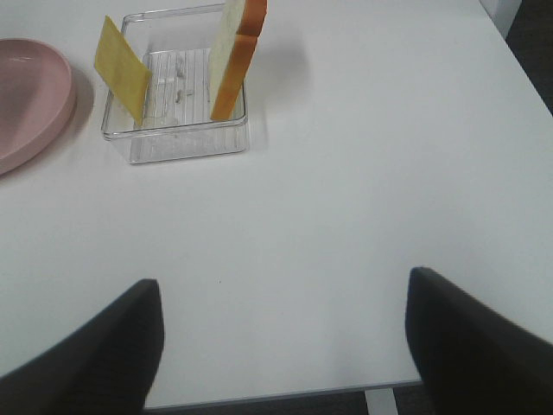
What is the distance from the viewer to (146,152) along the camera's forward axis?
1.373ft

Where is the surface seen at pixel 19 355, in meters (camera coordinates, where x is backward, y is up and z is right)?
(-0.332, -0.125, -0.196)

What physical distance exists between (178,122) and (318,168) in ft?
0.523

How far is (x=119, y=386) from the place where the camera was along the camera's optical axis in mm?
91

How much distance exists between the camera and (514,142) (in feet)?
1.361

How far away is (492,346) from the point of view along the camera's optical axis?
0.079 metres

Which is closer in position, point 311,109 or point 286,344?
point 286,344

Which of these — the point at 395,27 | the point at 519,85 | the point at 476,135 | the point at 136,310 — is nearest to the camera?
the point at 136,310

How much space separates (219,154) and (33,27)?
0.348 meters

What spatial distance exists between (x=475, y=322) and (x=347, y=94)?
40.3cm

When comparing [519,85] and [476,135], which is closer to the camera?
[476,135]

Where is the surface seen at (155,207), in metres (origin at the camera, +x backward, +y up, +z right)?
(-0.401, -0.014, -0.112)

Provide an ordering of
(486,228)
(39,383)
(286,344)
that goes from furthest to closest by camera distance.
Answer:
(486,228), (286,344), (39,383)

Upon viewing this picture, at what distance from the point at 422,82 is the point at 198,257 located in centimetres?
30.1

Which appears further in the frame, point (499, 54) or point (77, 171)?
point (499, 54)

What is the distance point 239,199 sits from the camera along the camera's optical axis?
1.310 feet

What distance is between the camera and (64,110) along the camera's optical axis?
0.449 m

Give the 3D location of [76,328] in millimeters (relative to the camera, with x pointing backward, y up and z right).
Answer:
(-341, -107, -156)

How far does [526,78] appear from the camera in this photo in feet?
1.515

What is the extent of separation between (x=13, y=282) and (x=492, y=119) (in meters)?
0.465

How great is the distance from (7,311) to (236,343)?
190 mm

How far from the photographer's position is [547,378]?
0.067 metres

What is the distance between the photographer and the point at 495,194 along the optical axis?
0.383 meters
